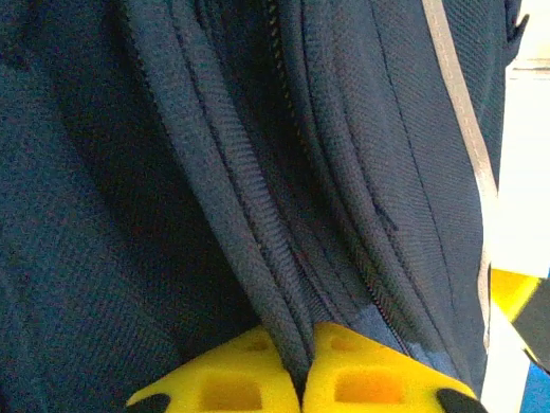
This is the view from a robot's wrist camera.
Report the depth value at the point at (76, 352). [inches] approx. 3.2 in
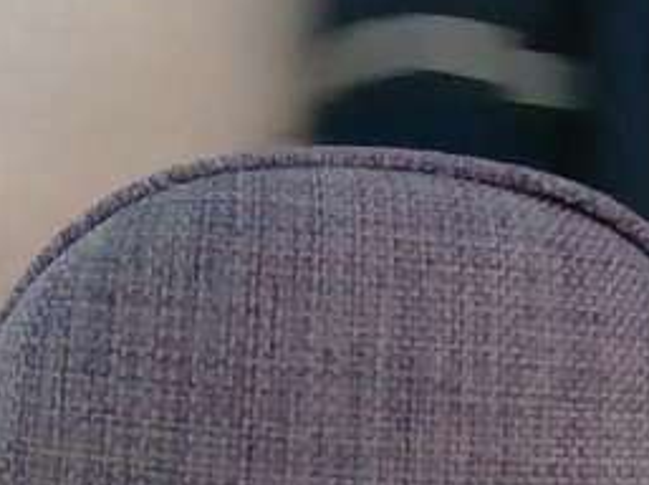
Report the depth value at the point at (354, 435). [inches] approx. 2.5 in
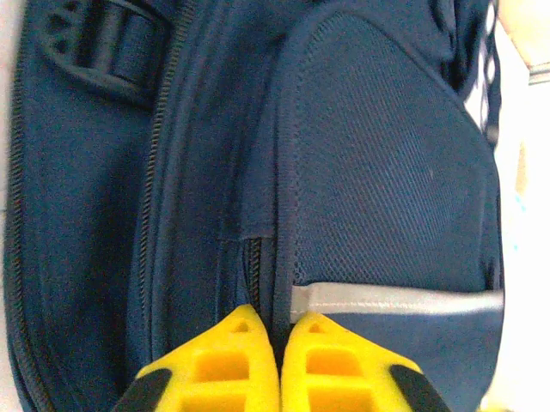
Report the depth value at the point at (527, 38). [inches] approx. 21.8 in
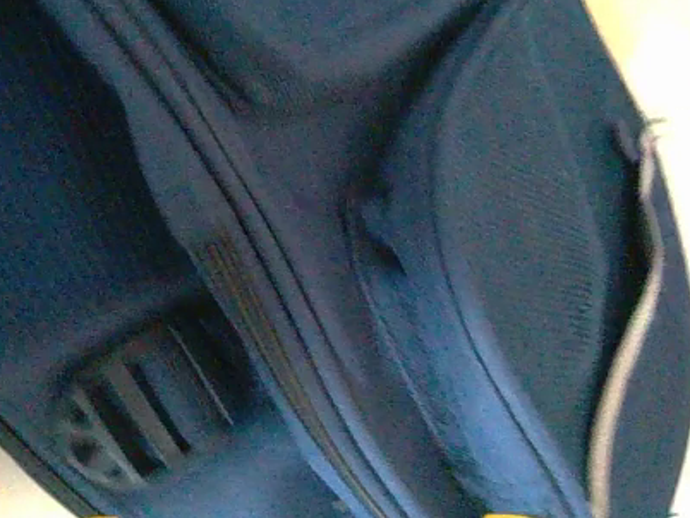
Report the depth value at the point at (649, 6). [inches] approx. 24.7 in
